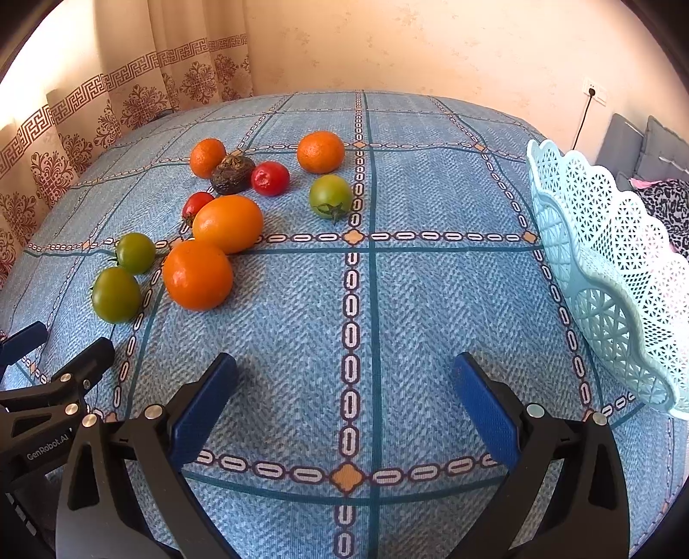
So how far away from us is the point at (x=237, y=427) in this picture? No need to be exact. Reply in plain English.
Approximately 0.10m.
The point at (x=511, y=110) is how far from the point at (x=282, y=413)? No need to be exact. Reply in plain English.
The distance is about 1.29m.
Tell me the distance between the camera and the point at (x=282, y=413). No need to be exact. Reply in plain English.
0.10m, roughly.
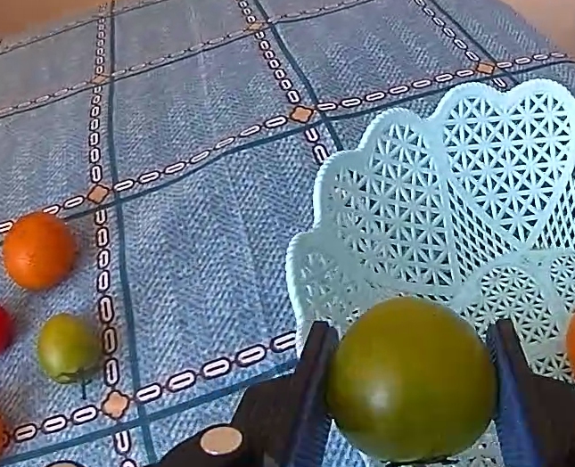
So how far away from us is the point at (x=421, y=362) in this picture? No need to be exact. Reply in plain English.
Approximately 0.10m.
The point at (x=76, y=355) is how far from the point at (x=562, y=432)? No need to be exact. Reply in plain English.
The distance is about 0.19m.
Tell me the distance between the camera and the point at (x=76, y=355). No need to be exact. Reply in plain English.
0.22m, roughly.
